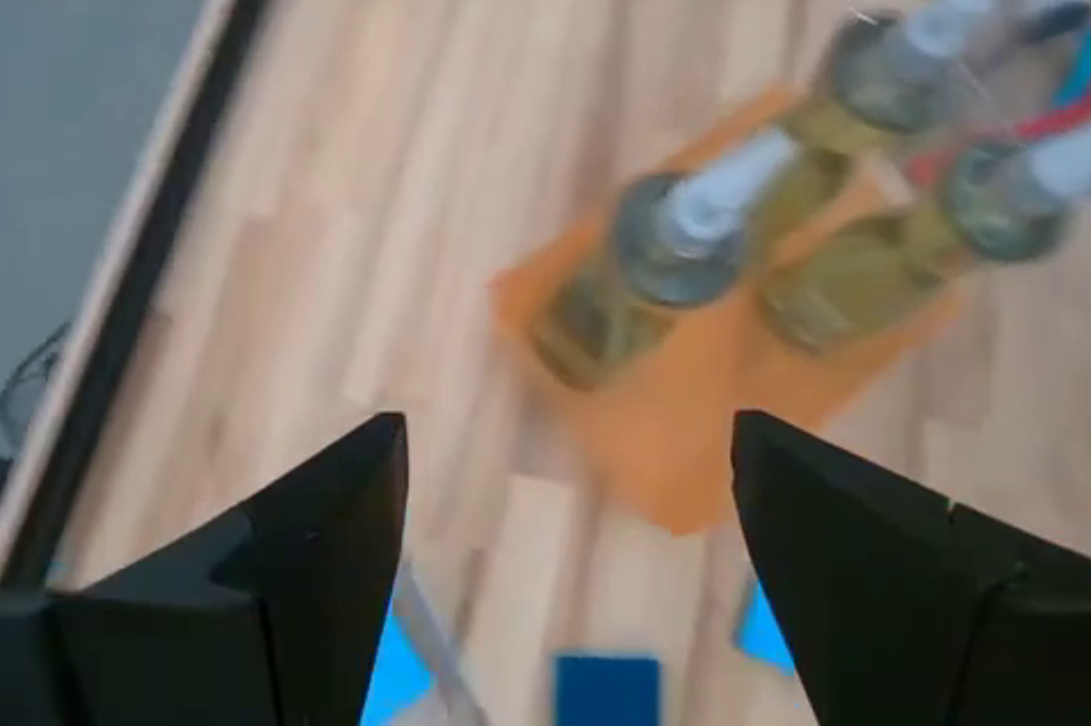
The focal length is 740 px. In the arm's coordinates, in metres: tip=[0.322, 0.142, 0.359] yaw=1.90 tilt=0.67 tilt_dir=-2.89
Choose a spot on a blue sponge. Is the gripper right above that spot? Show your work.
Blue sponge: pixel (605, 683)
Going straight down, the gripper lands at: (490, 537)
Gap right in the image ~ 0.070 m
Gap up in the image ~ -0.084 m
Image right, in the arm's axes = (cos(yaw), sin(yaw)) = (cos(1.90), sin(1.90)) = (-0.323, 0.946)
Image up, in the arm's axes = (-sin(yaw), cos(yaw)) = (-0.946, -0.323)
Move = gap right * image right + gap up * image up = 0.070 * (-0.323, 0.946) + (-0.084) * (-0.946, -0.323) = (0.057, 0.093) m
Target = tip + move = (0.322, 0.142) + (0.057, 0.093) = (0.379, 0.235) m
Length of the move = sqrt(0.057**2 + 0.093**2) = 0.109 m
Lined up (within 0.02 m)? 0.109 >= 0.02, so no
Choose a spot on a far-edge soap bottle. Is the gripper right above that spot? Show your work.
Far-edge soap bottle: pixel (672, 259)
Going straight down, the gripper lands at: (490, 537)
Gap right in the image ~ 0.065 m
Gap up in the image ~ 0.099 m
Image right, in the arm's axes = (cos(yaw), sin(yaw)) = (cos(1.90), sin(1.90)) = (-0.323, 0.946)
Image up, in the arm's axes = (-sin(yaw), cos(yaw)) = (-0.946, -0.323)
Move = gap right * image right + gap up * image up = 0.065 * (-0.323, 0.946) + 0.099 * (-0.946, -0.323) = (-0.115, 0.030) m
Target = tip + move = (0.322, 0.142) + (-0.115, 0.030) = (0.207, 0.172) m
Length of the move = sqrt((-0.115)**2 + 0.030**2) = 0.119 m
Lined up (within 0.02 m)? 0.119 >= 0.02, so no
